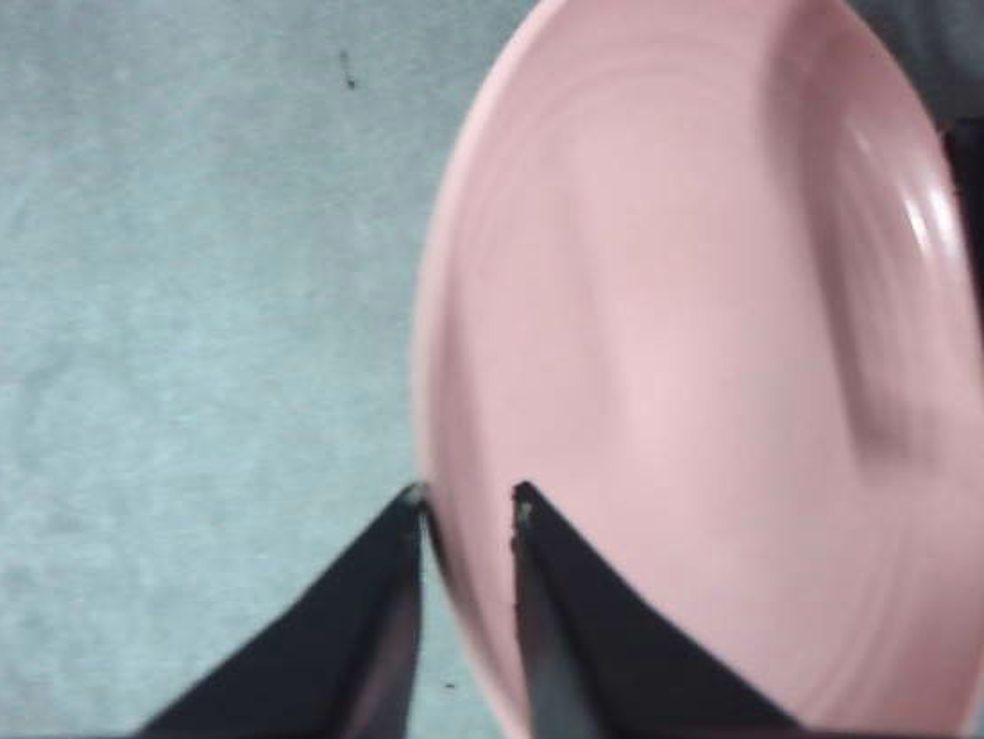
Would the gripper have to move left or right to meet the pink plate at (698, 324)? right
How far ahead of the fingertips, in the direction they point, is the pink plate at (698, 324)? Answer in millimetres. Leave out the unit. 67
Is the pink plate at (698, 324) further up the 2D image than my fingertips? yes
